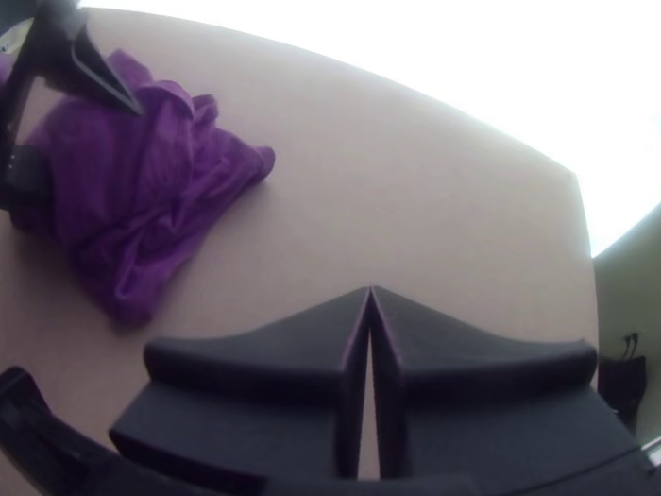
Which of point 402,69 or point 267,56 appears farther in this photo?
point 402,69

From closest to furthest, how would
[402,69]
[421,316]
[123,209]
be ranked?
[421,316] < [123,209] < [402,69]

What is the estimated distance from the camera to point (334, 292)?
250 millimetres

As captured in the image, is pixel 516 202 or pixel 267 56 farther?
pixel 267 56

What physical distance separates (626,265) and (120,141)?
1064 mm

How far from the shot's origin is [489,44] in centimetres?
42.5

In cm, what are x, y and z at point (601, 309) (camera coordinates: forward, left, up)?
(79.5, -88.7, -24.2)

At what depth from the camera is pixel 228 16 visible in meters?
0.560

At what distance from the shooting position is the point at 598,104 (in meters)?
0.393

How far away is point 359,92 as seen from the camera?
1.285 feet

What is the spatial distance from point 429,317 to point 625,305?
1157 millimetres

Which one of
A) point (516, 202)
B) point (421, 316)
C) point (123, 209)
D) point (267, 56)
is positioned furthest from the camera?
point (267, 56)

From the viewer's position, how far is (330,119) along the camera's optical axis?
1.153 ft

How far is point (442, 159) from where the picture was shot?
1.146 feet

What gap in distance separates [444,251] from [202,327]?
0.215 m

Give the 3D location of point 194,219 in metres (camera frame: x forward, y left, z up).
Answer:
(0.245, 0.110, 0.020)

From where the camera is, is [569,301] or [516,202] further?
[516,202]

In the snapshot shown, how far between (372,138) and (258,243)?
0.180m

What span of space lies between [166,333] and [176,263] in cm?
5.3

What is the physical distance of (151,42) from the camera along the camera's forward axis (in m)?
0.401

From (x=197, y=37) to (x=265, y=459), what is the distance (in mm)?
574

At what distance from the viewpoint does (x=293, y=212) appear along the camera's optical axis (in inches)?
11.05

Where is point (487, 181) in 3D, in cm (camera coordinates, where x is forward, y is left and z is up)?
(34.4, -18.4, 7.6)
